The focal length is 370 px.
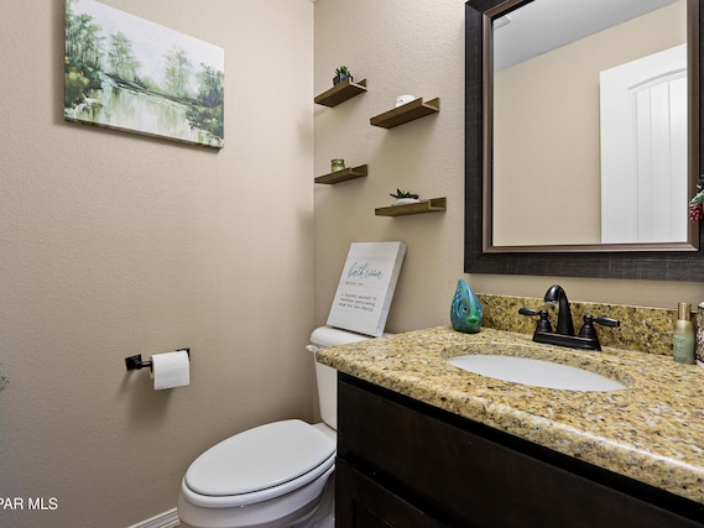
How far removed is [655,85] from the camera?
33.9 inches

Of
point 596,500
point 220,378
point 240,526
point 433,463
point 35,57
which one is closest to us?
point 596,500

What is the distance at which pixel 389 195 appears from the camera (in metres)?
1.55

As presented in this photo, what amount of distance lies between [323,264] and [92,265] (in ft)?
3.16

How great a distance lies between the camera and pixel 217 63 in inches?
63.8

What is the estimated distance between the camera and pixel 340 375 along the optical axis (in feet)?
2.88

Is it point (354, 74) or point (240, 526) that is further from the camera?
point (354, 74)

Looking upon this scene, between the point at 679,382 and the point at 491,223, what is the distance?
26.0 inches

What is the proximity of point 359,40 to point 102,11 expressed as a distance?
0.99 metres

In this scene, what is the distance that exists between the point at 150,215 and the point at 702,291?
68.9 inches

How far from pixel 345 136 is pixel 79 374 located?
4.69ft

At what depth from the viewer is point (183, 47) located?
1.54 m

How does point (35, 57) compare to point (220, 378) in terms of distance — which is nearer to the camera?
point (35, 57)

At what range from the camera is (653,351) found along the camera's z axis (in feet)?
2.73

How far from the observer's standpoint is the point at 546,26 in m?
1.07

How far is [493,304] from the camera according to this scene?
3.78 feet

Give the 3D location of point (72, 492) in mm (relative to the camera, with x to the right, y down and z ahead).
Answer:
(-980, 805, 1343)

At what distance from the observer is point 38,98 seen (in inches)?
51.0

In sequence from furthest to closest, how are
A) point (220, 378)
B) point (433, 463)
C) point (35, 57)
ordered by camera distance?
point (220, 378), point (35, 57), point (433, 463)

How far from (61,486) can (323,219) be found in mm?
1447

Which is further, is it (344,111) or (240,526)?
(344,111)

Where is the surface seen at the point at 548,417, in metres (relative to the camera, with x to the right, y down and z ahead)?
(0.28, 0.22, 0.51)

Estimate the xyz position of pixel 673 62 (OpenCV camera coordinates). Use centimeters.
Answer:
(75, -47, 83)
